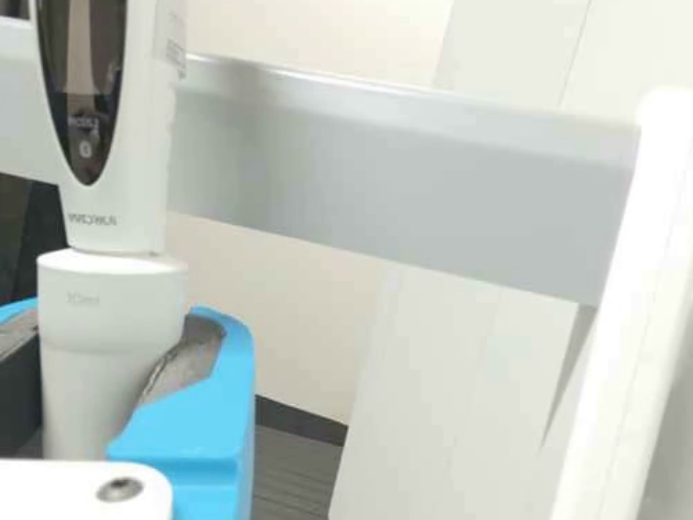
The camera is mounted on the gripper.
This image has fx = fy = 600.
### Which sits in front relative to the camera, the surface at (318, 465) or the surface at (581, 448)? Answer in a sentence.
Out of the surface at (318, 465) and the surface at (581, 448), closest to the camera is the surface at (581, 448).

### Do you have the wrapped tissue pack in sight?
no

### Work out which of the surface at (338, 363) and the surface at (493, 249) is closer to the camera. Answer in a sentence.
In the comparison between the surface at (338, 363) and the surface at (493, 249), the closer to the camera is the surface at (493, 249).

